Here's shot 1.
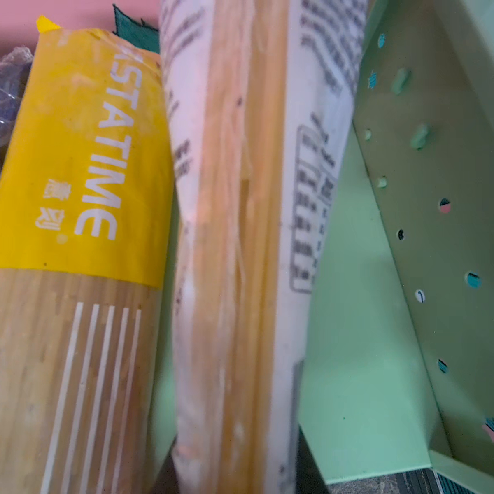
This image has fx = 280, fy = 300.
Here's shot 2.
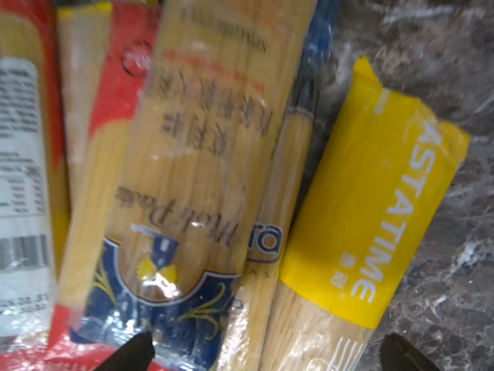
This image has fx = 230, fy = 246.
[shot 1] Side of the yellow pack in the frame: left.
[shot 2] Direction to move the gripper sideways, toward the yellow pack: right.
